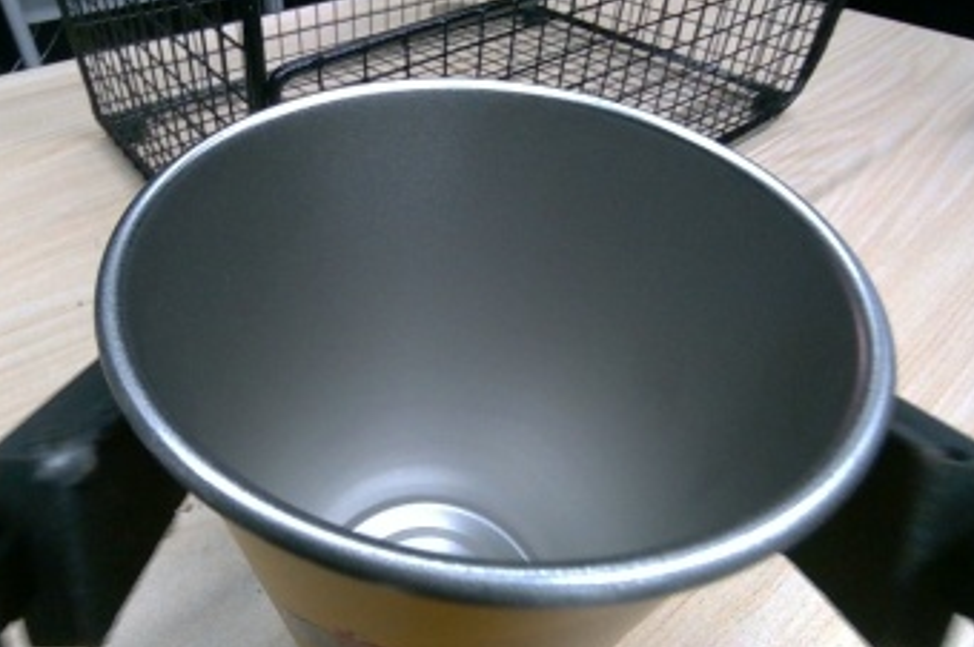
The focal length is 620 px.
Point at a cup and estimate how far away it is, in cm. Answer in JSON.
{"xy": [494, 359], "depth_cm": 11.8}
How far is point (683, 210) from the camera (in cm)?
8.6
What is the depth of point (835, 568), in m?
0.071
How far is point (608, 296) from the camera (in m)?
0.098
